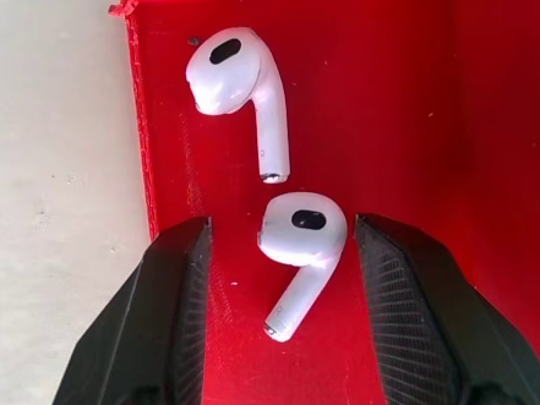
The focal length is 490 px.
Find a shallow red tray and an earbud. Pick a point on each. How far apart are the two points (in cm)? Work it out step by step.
Shallow red tray: at (404, 14), depth ≈ 11.1 cm
Earbud: at (304, 231), depth ≈ 10.0 cm
Gap in the image plane ≈ 5.5 cm
Depth gap = 11.1 − 10.0 = 1.1 cm
Straight-line distance = √(gap in the image plane² + depth gap²) = √(5.5² + 1.1²) = 5.6 cm
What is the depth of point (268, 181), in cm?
10.5
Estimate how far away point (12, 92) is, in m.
0.114
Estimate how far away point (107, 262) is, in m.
0.115
